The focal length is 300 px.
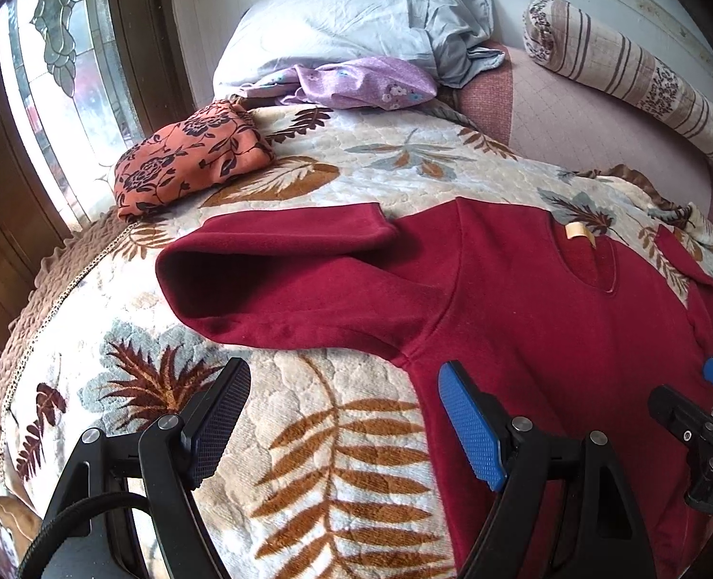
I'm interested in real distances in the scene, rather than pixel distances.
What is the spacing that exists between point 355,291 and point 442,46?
47.3 centimetres

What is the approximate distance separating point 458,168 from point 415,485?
0.38 metres

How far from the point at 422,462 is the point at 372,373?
2.64 inches

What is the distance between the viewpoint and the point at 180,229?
0.29 metres

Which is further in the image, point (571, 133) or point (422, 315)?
point (571, 133)

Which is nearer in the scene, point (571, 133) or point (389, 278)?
point (389, 278)

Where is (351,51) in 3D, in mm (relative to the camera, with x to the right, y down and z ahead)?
(-4, -439, 414)

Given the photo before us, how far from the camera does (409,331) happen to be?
0.609 ft

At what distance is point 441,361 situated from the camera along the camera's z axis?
6.81 inches

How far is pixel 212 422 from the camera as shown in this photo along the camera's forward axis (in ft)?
0.25

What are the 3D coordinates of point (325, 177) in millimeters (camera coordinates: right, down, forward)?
(-36, -134, 334)

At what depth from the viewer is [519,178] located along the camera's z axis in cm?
36.4

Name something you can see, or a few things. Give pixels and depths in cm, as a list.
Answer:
- leaf-print quilt (299, 456): 14.8 cm

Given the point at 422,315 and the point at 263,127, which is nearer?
the point at 422,315

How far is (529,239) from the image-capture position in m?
0.26

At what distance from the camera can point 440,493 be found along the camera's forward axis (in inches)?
5.02

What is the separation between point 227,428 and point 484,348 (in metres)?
0.15

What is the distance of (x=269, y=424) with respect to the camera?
0.16m
